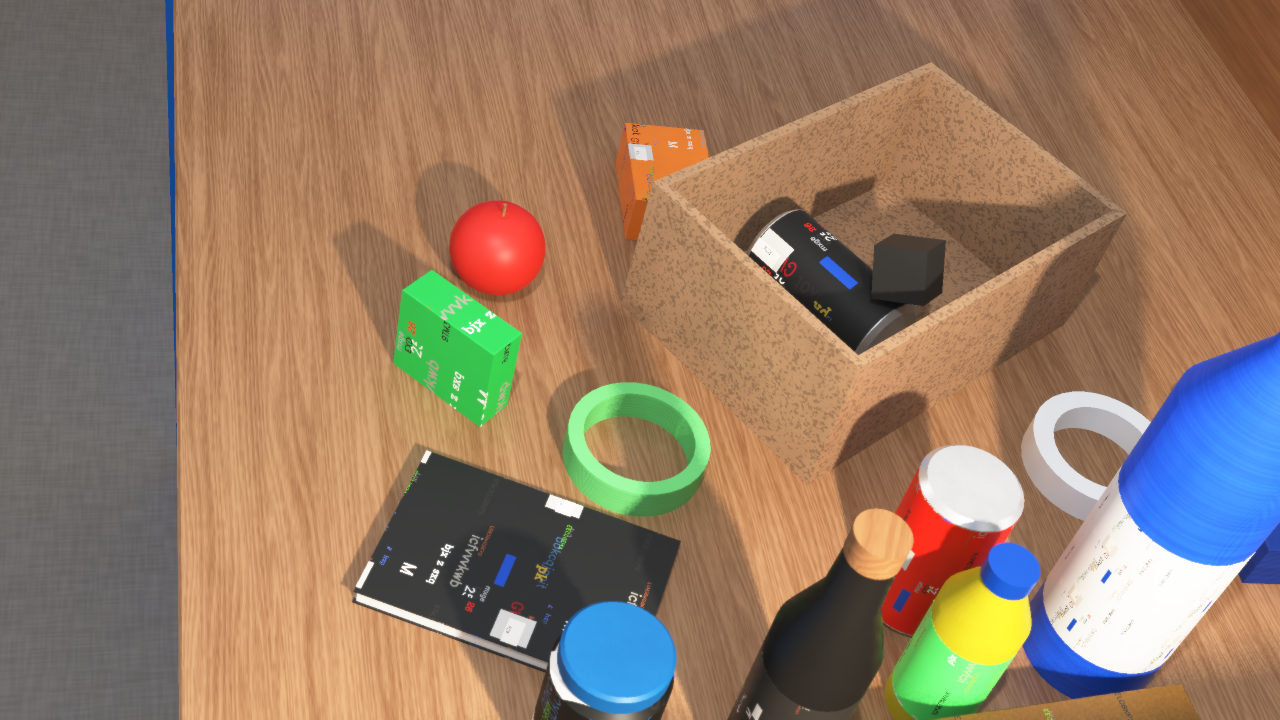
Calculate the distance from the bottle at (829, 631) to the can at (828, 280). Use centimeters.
Best guess: 39.3 cm.
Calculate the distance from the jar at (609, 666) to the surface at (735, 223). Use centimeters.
Best guess: 45.7 cm.
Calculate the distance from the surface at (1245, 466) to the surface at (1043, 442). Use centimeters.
Best guess: 28.6 cm.
